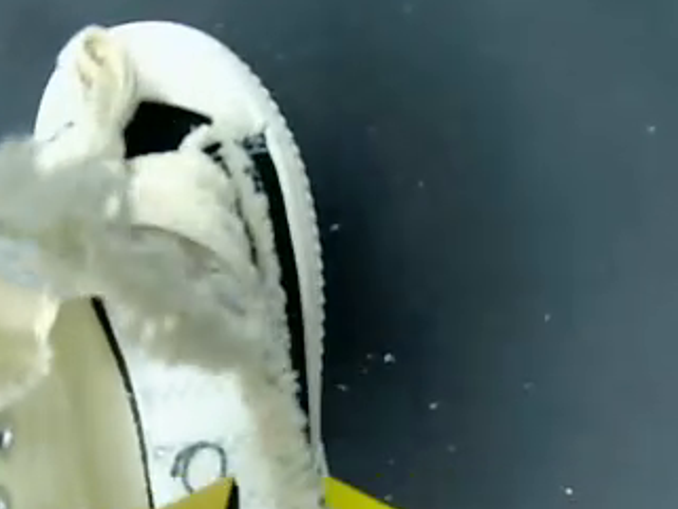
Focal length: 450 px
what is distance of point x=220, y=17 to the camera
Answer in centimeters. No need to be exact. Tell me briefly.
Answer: The distance from the camera to point x=220, y=17 is 18 cm.
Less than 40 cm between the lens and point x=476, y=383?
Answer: yes
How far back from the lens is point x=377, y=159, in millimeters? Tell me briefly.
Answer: Relative to the camera, point x=377, y=159 sits at a depth of 180 mm.
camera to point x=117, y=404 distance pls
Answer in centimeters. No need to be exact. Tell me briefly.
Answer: From the lens, point x=117, y=404 is about 14 cm away.
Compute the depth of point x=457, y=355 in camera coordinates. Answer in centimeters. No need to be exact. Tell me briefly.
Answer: Point x=457, y=355 is at a depth of 18 cm.
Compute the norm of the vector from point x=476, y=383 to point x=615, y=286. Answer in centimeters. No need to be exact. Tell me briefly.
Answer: Between point x=476, y=383 and point x=615, y=286, the distance is 9 cm.
